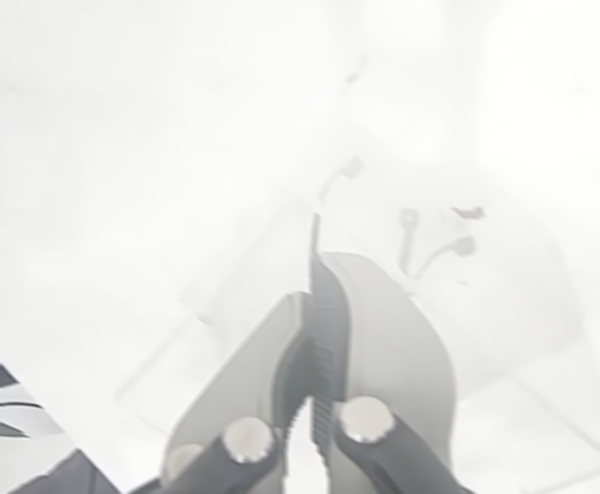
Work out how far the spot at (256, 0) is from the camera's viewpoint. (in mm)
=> 125mm
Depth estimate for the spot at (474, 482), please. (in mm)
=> 187mm
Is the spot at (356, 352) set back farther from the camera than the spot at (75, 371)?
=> No
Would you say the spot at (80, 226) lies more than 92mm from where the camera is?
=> Yes
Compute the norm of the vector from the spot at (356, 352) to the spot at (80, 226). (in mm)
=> 113mm
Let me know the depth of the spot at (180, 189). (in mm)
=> 157mm
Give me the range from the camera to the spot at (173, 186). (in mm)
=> 157mm
